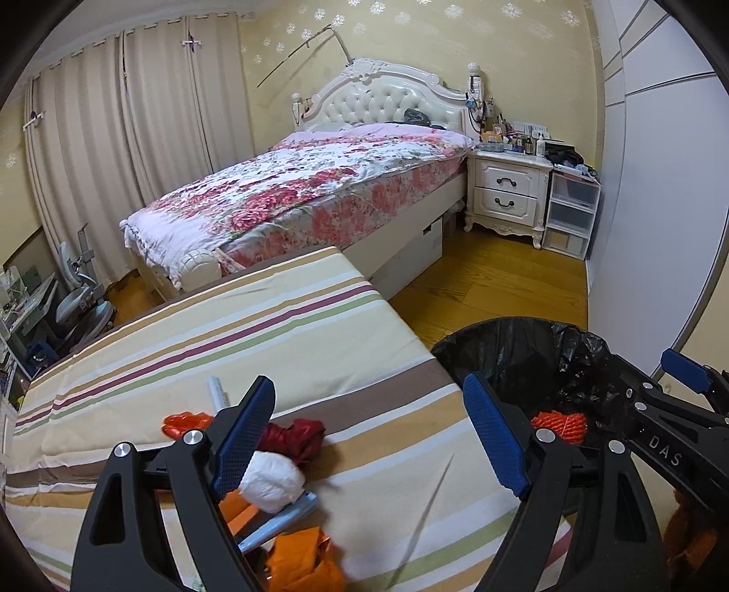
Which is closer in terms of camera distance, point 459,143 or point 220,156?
point 459,143

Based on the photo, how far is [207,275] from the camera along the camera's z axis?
1.555ft

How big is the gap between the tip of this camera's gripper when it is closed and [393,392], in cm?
8.5

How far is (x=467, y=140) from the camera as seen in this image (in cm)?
135.0

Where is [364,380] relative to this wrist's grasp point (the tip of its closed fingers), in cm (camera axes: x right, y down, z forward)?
(-0.3, 2.4, 8.9)

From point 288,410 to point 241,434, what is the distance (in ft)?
0.440

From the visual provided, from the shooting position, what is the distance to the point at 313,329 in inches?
10.73

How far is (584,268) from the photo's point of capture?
1.322m

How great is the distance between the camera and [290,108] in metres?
2.397

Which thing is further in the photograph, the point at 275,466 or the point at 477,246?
the point at 477,246

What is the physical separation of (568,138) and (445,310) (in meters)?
1.551

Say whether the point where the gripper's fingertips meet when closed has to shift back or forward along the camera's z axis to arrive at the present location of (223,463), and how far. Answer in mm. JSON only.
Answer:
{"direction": "back", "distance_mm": 68}

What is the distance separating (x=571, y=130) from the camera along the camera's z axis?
1231 millimetres

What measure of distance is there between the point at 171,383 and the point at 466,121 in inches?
84.59

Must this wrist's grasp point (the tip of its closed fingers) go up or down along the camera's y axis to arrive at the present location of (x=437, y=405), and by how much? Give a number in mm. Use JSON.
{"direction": "down", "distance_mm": 38}

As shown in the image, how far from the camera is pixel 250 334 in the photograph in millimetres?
280

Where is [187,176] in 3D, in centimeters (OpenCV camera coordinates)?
(-181.3, -130.2, 214.0)

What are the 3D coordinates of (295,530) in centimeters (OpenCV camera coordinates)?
(-4.6, 14.1, 12.9)

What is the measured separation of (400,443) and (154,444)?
22.1 centimetres

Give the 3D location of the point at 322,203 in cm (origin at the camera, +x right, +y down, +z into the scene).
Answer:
(-12.7, -28.3, 73.0)

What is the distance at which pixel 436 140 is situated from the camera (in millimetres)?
1286

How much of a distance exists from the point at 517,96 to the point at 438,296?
1.572 metres

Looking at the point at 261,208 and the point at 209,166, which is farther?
the point at 209,166

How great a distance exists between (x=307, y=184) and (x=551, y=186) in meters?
1.403

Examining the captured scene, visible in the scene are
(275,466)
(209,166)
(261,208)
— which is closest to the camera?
(275,466)

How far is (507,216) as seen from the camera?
1.520 meters

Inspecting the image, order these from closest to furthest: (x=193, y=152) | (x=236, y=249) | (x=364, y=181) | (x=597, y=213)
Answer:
(x=236, y=249) → (x=364, y=181) → (x=597, y=213) → (x=193, y=152)
